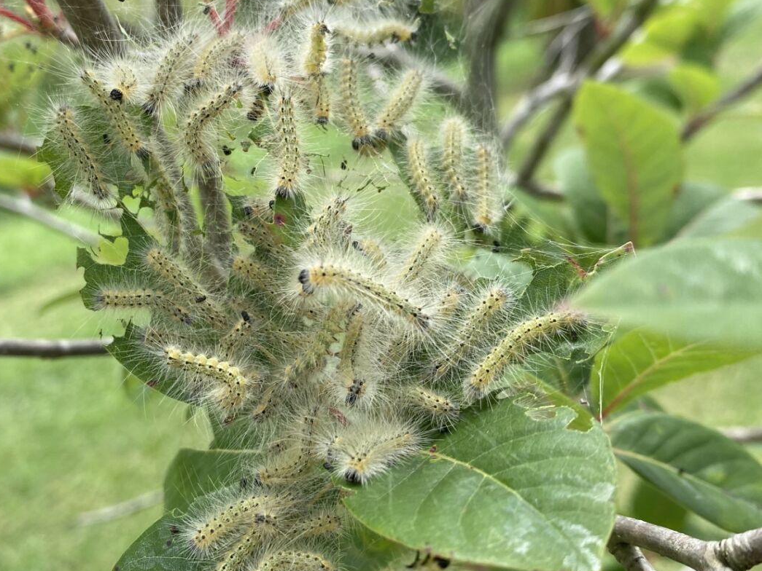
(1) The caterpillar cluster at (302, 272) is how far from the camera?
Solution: I'd estimate 24.9cm.
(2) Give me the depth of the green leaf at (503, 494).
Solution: Somewhere near 21.8cm.
